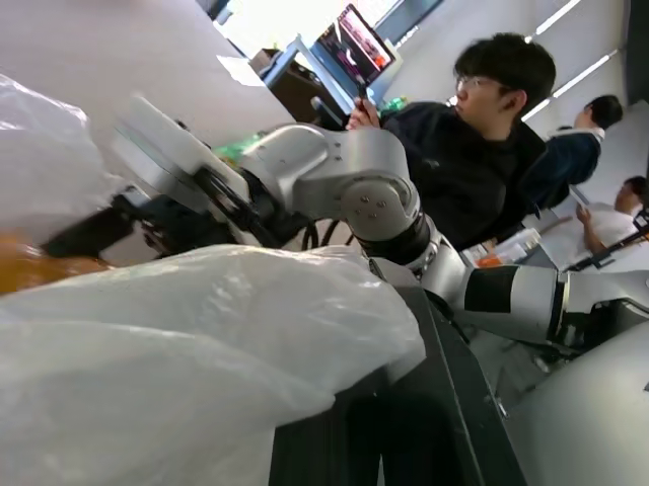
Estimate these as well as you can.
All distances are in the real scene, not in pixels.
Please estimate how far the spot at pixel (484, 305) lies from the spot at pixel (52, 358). Around 33.1 cm.
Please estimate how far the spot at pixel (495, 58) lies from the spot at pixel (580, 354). Around 82.4 cm.
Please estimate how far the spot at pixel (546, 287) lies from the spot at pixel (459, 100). Around 78.3 cm.
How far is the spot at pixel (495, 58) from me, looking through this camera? Around 92.3 cm.
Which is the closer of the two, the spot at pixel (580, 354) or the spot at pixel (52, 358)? The spot at pixel (52, 358).
